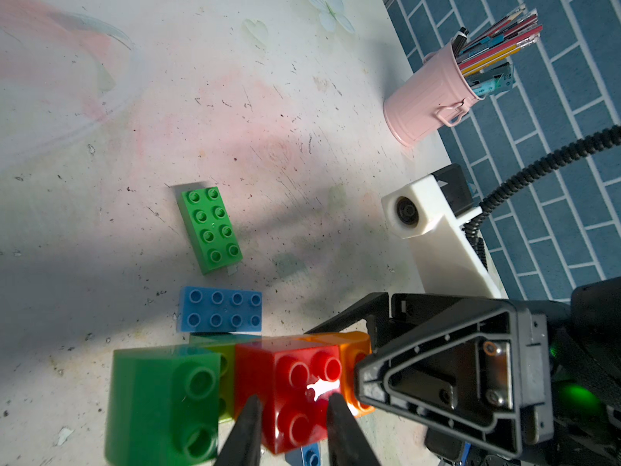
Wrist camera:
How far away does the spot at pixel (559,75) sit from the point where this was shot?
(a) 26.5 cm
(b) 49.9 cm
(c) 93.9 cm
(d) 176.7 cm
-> b
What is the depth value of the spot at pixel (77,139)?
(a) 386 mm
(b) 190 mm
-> b
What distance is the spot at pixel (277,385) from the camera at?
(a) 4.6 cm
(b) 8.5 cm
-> b
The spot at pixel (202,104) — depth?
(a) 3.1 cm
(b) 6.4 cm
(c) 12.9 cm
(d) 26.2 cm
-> d
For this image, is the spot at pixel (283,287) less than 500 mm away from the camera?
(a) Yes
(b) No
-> a
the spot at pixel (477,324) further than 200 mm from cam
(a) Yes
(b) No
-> b
